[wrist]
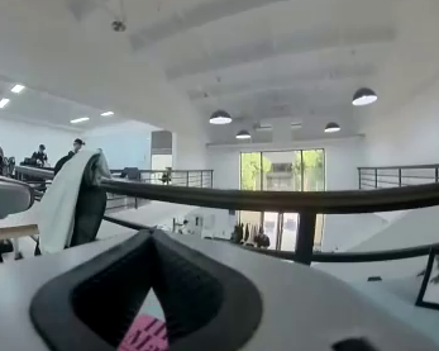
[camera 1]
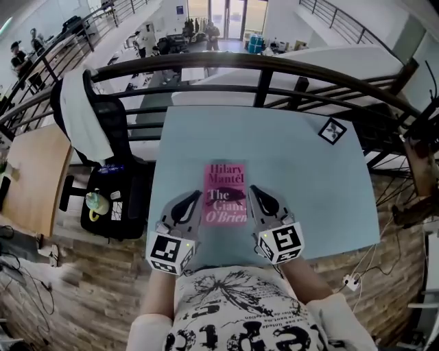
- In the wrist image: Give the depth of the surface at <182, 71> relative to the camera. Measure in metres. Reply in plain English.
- Looks like 4.21 m.
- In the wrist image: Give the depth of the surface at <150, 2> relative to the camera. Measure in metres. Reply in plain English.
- 2.07 m.
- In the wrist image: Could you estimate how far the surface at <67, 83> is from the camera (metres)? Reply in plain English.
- About 2.29 m.
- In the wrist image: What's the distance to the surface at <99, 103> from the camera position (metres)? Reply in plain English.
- Maybe 3.02 m.
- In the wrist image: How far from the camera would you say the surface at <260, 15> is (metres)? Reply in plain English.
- The camera is 2.80 m from the surface at <260, 15>.
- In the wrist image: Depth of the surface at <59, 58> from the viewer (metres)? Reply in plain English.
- Depth: 2.00 m.
